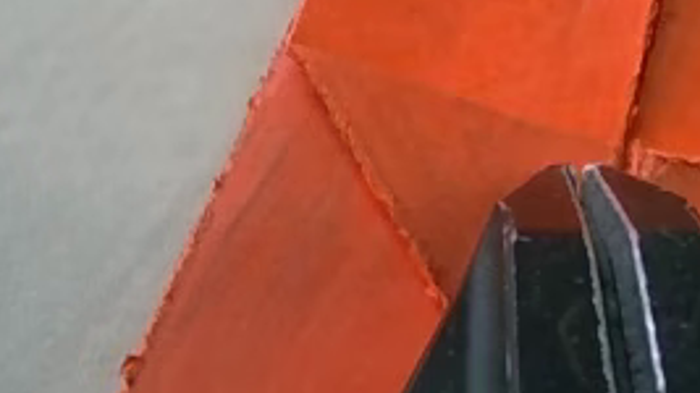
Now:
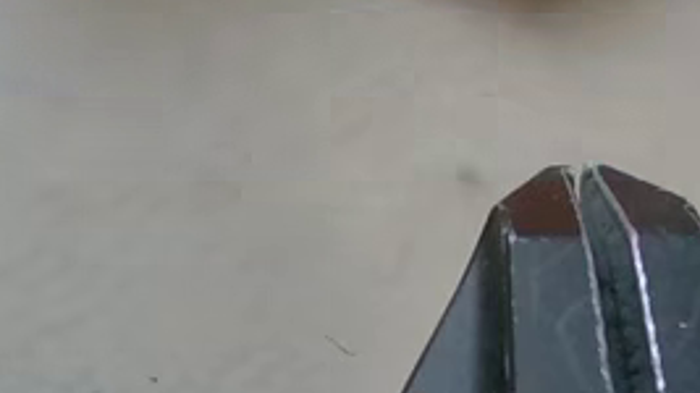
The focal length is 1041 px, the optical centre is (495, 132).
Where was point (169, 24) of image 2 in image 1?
out of view
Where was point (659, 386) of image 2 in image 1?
on the gripper
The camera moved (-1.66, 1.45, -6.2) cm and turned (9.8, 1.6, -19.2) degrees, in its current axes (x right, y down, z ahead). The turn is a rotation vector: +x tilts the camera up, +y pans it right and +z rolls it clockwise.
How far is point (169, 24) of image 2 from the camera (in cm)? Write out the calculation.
In image 1: out of view, so can't triangulate
Depth ≈ 15.6 cm
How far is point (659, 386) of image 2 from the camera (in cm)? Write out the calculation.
In image 1: it moves with the camera, so can't triangulate
Depth ≈ 6.4 cm
